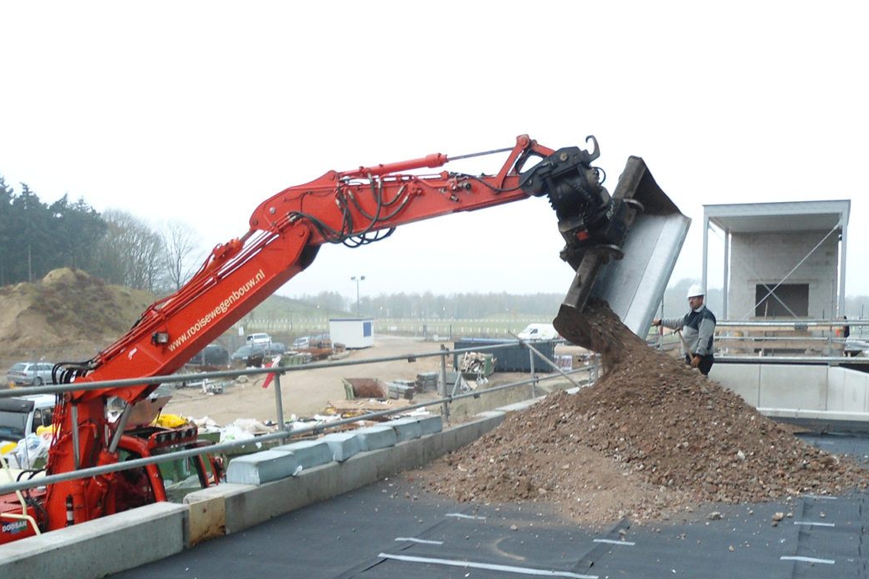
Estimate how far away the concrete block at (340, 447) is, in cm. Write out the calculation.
Edges: (332, 458), (360, 441)
Actual size ≈ 28.4 cm
Size in pixels = √((360 − 332)² + (458 − 441)²) = 33 px
Focal length ≈ 710 px
Distance from the camera = focal length × actual size / size in pixels = 710 × 28.4 / 33 = 611.0 cm
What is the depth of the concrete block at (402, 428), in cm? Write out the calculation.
Edges: (379, 424), (420, 436)
Actual size ≈ 41.5 cm
Size in pixels = √((420 − 379)² + (436 − 424)²) = 43 px
Distance from the camera = focal length × actual size / size in pixels = 710 × 41.5 / 43 = 685.2 cm
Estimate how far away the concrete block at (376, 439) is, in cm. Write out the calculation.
Edges: (359, 440), (396, 433)
Actual size ≈ 34.4 cm
Size in pixels = √((396 − 359)² + (440 − 433)²) = 38 px
Distance from the camera = focal length × actual size / size in pixels = 710 × 34.4 / 38 = 642.7 cm
